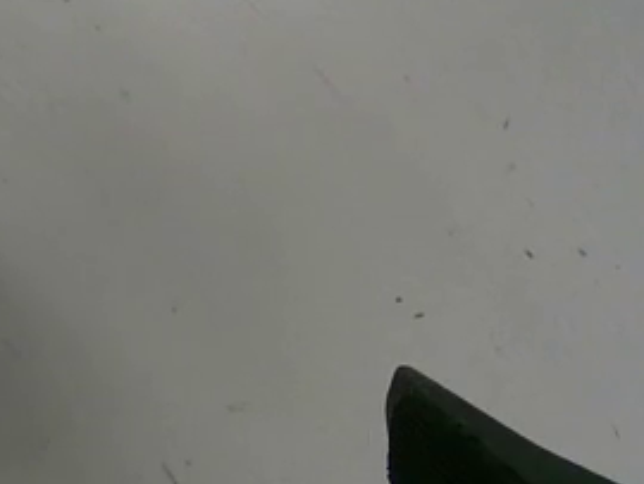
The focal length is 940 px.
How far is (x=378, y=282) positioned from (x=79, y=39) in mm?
141

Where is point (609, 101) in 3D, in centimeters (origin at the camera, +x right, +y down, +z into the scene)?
(10.3, -5.1, 36.7)

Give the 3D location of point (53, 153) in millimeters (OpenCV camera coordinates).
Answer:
(-90, -30, 307)

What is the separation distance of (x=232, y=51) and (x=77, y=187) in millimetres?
70

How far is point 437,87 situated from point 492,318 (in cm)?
9.4

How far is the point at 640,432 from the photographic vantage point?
1.361 feet

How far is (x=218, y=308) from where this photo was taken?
34.1 centimetres

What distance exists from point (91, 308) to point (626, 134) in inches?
8.22

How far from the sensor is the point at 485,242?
0.37m

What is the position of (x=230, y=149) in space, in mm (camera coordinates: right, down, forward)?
(-33, -32, 326)

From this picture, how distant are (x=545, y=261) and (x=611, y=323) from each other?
0.140ft

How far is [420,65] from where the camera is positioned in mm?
340

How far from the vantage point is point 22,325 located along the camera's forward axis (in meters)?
0.32

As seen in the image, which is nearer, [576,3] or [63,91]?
[63,91]

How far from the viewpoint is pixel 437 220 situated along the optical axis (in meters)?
0.36

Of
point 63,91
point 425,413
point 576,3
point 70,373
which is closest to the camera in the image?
point 425,413

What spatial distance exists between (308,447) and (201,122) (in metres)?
0.14

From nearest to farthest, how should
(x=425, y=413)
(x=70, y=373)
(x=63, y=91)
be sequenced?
(x=425, y=413), (x=63, y=91), (x=70, y=373)

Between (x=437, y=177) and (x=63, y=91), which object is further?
(x=437, y=177)

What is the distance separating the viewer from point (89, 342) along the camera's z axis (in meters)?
0.33

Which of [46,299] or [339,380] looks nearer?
[46,299]

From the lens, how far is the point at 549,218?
0.37 meters

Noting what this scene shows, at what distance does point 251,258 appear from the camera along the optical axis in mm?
340
